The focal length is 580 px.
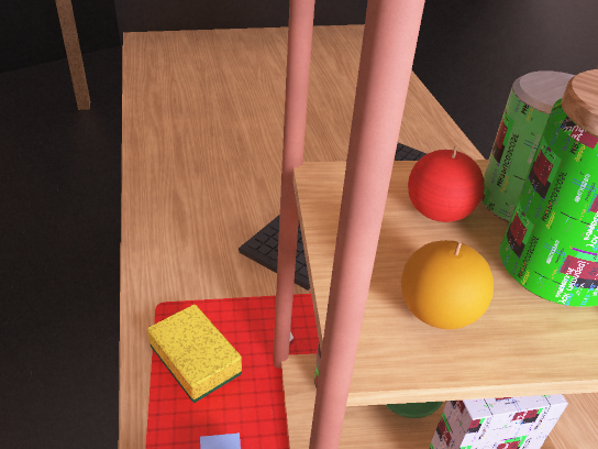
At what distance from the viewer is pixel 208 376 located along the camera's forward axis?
0.681 meters

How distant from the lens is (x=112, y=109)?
8.057 feet

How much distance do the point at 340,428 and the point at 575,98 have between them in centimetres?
25.1

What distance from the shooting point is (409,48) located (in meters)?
0.207

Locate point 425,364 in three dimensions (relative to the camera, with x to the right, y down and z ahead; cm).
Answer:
(8.2, 9.1, 37.7)

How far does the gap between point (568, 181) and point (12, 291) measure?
162.5 cm

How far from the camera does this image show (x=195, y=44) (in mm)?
1487

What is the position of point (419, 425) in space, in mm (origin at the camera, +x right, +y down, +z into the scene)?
(139, 232, 671)

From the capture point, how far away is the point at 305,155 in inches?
44.09

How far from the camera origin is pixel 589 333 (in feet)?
1.330

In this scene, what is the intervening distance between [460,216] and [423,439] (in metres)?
0.313

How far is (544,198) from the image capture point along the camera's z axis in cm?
38.9

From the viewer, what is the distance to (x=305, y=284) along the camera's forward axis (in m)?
0.840

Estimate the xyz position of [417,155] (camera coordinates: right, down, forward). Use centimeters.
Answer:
(22.5, -13.1, 111.1)

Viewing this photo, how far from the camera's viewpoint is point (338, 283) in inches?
11.20
